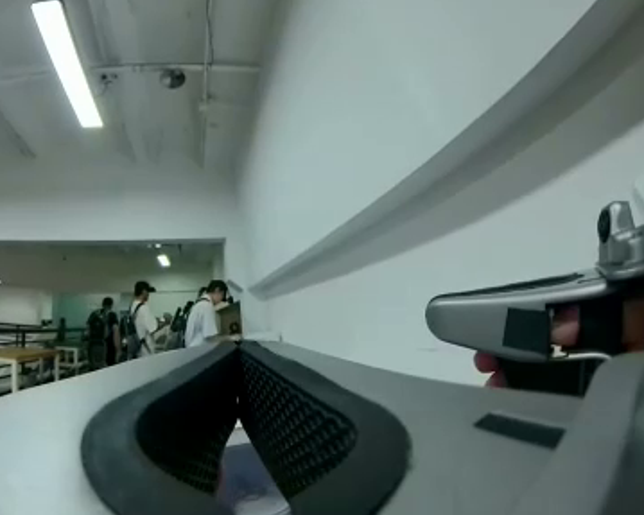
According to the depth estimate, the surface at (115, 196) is 2.48 metres from the camera.
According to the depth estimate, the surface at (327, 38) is 0.96 metres from the camera.
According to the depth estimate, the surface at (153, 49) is 1.47 metres from the camera.
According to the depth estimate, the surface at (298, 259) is 1.63 metres from the camera.
